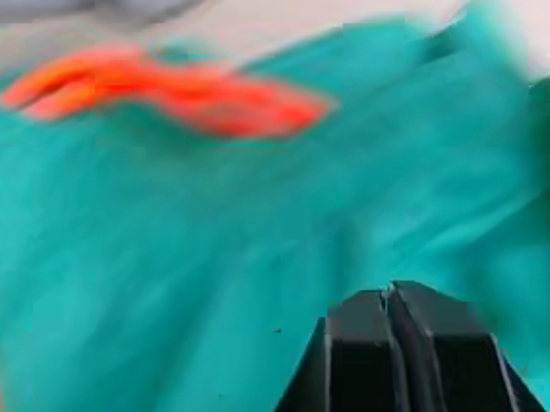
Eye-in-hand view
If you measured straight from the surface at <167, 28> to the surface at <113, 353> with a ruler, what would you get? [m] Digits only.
0.202
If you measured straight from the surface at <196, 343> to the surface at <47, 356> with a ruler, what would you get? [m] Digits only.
0.028
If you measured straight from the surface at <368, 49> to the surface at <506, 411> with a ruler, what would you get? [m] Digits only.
0.186
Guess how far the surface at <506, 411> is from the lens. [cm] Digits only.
6.7
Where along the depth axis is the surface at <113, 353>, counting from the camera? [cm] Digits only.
15.1
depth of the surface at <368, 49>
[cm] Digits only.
24.0
